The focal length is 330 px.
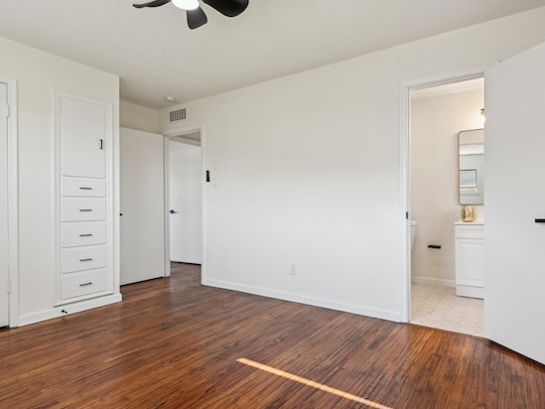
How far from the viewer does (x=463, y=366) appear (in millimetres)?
2144

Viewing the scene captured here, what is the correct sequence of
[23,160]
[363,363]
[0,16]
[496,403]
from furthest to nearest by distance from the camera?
[23,160], [0,16], [363,363], [496,403]

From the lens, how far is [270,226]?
12.8ft

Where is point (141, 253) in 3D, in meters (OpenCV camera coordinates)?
(-1.83, 0.69, 4.73)

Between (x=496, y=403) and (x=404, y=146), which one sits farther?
(x=404, y=146)

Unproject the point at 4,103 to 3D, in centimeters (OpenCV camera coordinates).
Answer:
(-235, -89, 302)

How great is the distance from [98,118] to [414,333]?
12.3ft

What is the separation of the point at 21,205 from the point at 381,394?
3.33 m

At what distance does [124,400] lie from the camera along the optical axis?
1852mm

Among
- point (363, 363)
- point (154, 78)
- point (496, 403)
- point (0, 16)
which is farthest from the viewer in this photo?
point (154, 78)

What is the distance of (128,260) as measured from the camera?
4583mm

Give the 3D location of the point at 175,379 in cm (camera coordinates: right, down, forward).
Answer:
(-59, 107, 206)

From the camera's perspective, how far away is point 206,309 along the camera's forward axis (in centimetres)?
345

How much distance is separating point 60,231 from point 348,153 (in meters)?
2.97

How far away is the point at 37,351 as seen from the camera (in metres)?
2.52

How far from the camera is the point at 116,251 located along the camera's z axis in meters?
3.82

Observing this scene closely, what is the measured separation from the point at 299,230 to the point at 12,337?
106 inches

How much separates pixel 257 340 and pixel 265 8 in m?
2.53

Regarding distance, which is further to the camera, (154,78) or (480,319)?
(154,78)

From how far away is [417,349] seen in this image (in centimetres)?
242

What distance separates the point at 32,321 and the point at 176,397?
2122mm

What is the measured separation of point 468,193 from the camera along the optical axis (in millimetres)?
4217

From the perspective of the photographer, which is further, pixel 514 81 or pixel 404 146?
pixel 404 146
